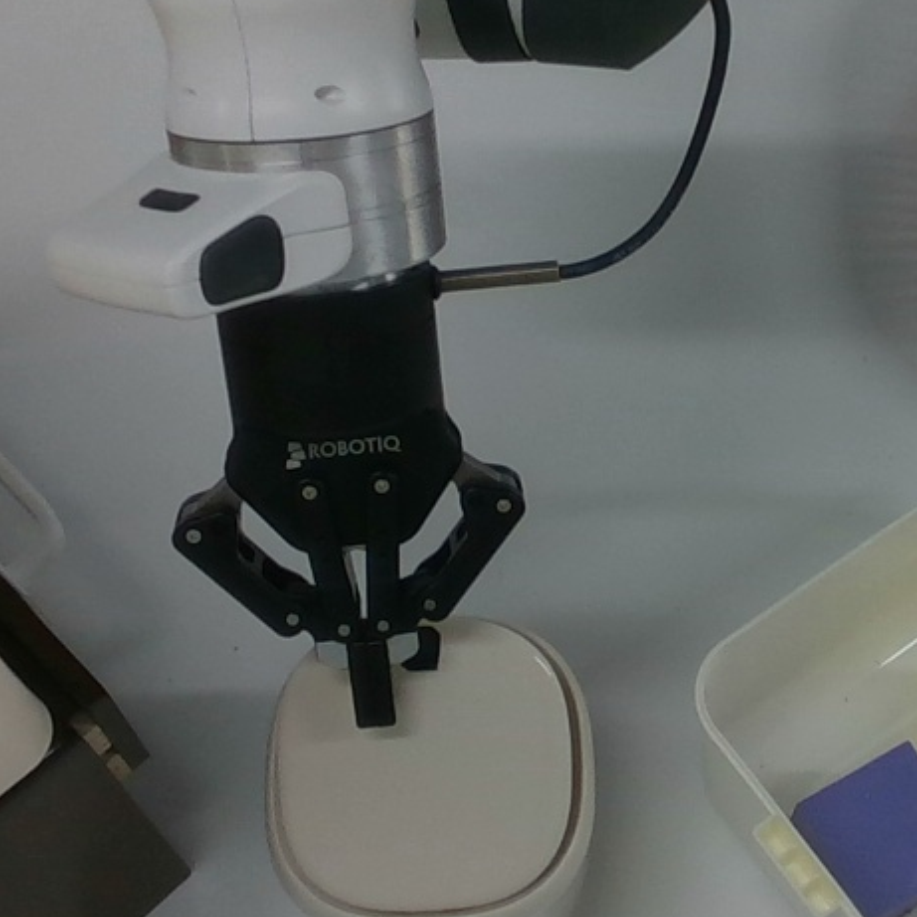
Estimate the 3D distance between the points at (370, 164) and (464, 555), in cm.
15.3
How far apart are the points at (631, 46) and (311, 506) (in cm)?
19.9
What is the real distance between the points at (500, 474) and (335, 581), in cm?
7.1
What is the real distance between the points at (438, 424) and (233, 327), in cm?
8.0
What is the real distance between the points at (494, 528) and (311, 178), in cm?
15.2
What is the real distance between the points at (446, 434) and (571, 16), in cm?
15.2
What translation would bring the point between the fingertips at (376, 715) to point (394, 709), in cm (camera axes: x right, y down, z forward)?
0.8, -0.3, -0.8
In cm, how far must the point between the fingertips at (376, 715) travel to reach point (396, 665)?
2.7
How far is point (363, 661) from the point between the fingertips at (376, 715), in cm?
3.0
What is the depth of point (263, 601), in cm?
64.3
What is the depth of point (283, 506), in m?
0.631
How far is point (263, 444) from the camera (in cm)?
62.2
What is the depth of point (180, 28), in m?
0.554
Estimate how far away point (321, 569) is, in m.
0.636
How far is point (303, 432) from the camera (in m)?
0.596
